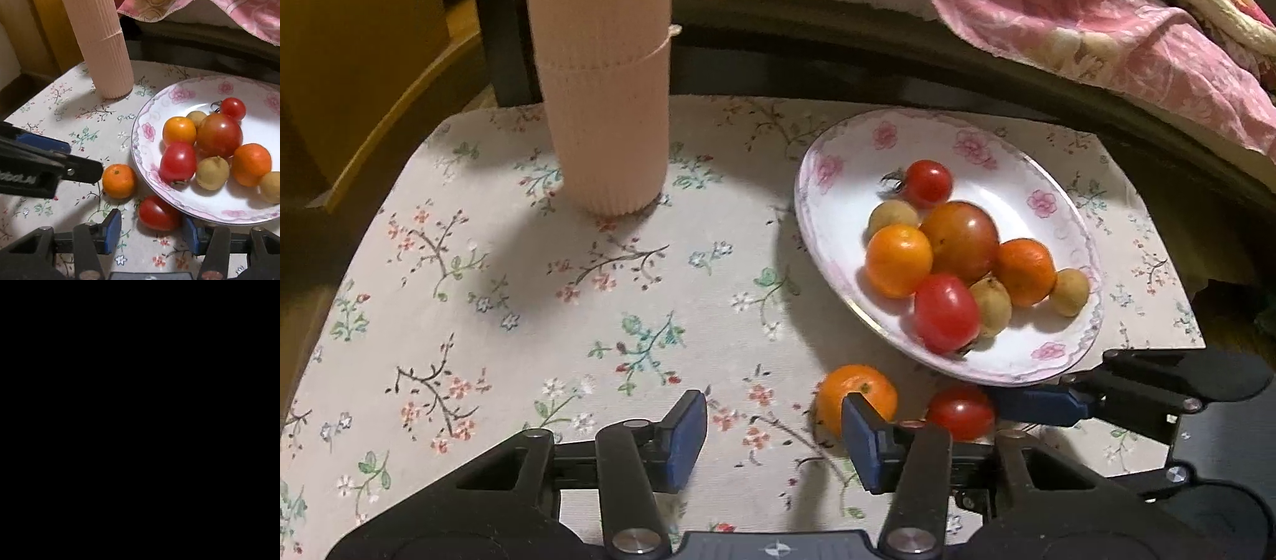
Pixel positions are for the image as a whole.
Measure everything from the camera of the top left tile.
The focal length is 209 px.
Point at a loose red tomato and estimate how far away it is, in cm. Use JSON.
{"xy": [158, 214], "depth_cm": 15.1}
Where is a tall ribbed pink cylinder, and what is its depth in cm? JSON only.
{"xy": [100, 36], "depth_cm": 20.5}
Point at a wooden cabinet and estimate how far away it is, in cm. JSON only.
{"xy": [37, 28], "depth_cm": 48.4}
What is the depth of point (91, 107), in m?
0.286
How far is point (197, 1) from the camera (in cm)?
18.9
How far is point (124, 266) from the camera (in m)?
0.154
